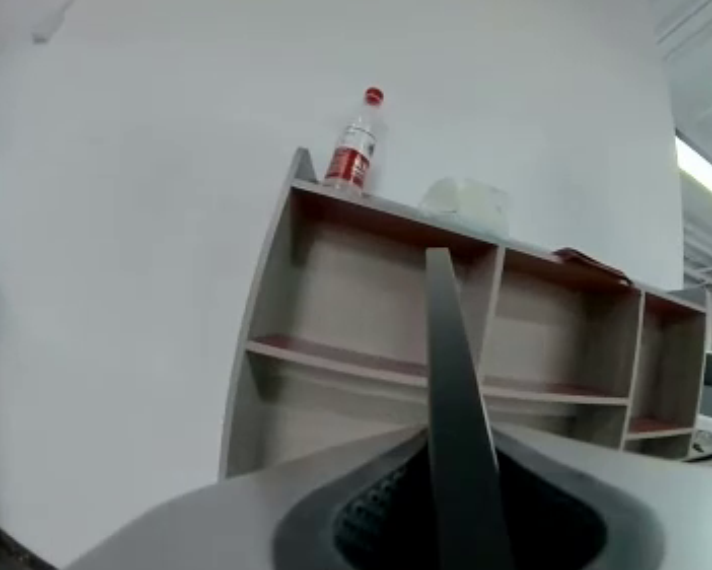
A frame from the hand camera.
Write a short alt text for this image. Gripper's view of an open shelf unit with a red-capped bottle standing on top.
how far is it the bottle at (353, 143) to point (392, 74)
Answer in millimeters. 244 millimeters
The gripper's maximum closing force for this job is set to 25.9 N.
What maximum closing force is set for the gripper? The maximum closing force is set to 25.9 N.
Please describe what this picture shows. A gripper points toward a mostly empty shelving unit against a pale wall, with a clear plastic bottle with a red cap and a whitish translucent object on top.
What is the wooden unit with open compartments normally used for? It is normally used for storing or displaying things on its shelves.
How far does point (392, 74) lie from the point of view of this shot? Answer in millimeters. 562 millimeters
